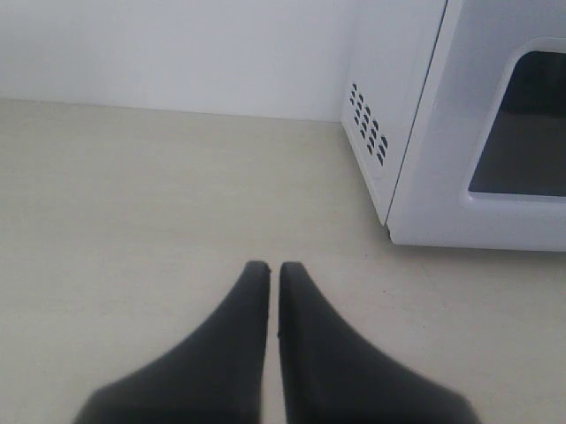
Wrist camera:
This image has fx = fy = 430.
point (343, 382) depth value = 0.06 metres
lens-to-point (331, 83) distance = 0.63 metres
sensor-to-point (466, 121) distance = 0.34 metres
